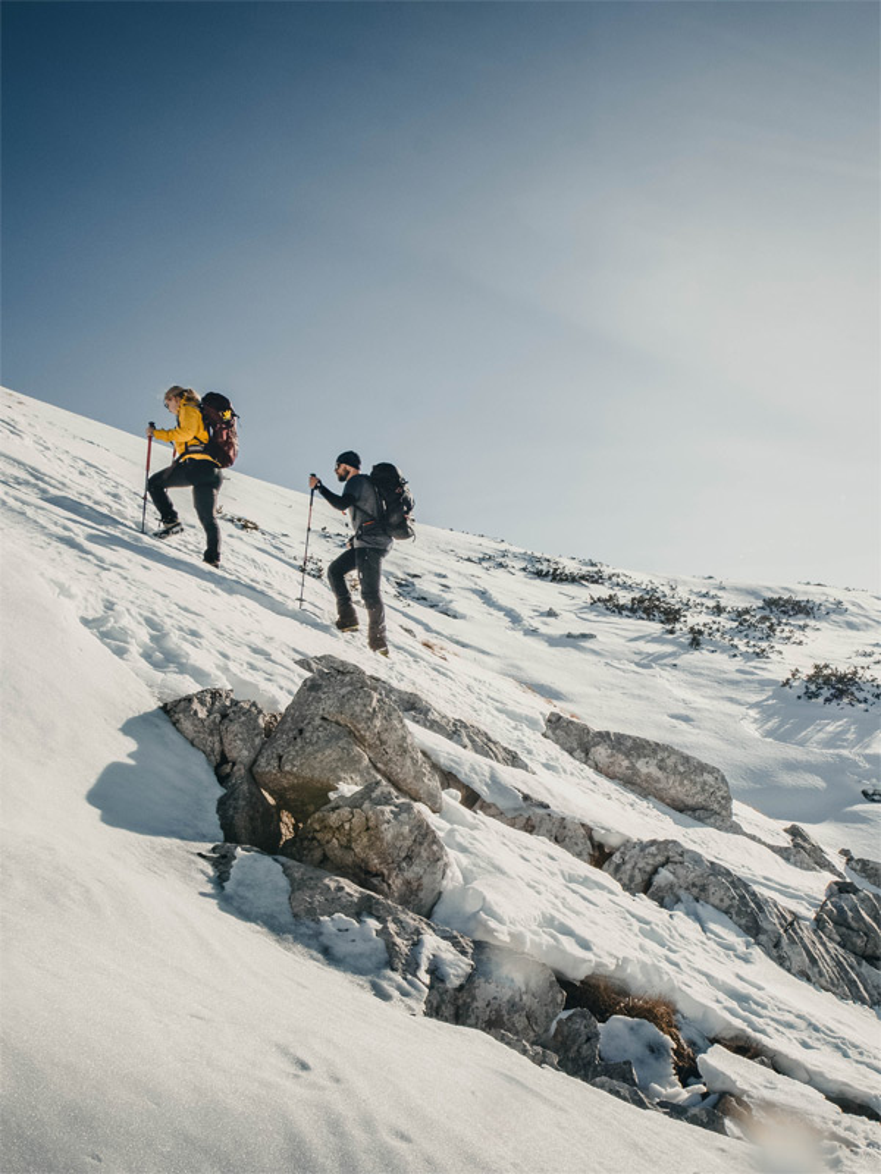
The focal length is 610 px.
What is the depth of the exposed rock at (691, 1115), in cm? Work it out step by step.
Edge pixels: (656, 1102), (725, 1125)
Actual span ≈ 36.9 cm
Apparent span = √((725 − 656)² + (1125 − 1102)²) = 73 px
Depth = focal length × actual span / apparent span = 610 × 36.9 / 73 = 308.3 cm
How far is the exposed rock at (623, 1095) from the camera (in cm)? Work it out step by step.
Edge pixels: (590, 1083), (656, 1108)
Actual span ≈ 35.3 cm
Apparent span = √((656 − 590)² + (1108 − 1083)²) = 71 px
Depth = focal length × actual span / apparent span = 610 × 35.3 / 71 = 303.3 cm
